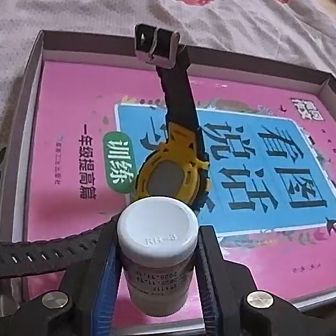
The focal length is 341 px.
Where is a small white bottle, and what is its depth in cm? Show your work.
Position in the image: (157, 254)
Edges: (121, 257), (193, 257)
Span in the image = 193 - 121 = 72 px
Actual span ≈ 2.3 cm
Depth = focal length · actual span / span in the image = 341 · 2.3 / 72 = 10.9 cm
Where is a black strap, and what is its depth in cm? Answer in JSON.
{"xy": [173, 165], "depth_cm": 18.3}
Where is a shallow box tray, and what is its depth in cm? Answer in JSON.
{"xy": [24, 121], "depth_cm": 19.6}
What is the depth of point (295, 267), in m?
0.19
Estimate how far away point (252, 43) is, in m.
0.41
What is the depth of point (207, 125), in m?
0.26
